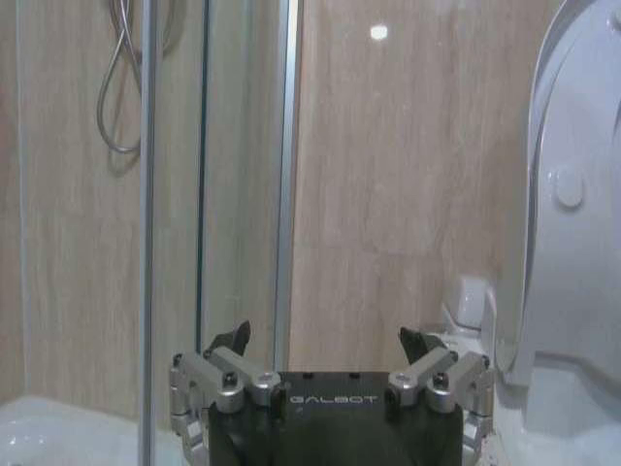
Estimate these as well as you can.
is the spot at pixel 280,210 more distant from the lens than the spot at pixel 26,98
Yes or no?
No.
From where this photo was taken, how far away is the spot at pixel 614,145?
The photo places the spot at pixel 614,145 at a depth of 396 mm.
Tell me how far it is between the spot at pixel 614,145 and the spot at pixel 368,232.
The estimated distance from the spot at pixel 368,232 to the spot at pixel 614,145 is 426 mm.
